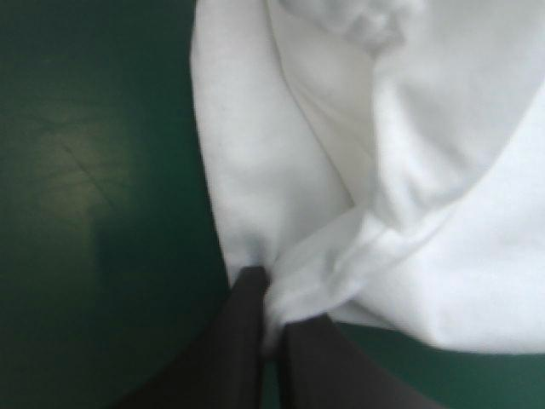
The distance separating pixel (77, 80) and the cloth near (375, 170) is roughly 3 inches.
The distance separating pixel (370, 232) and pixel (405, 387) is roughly 2 inches.
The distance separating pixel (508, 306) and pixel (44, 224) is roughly 5 inches.
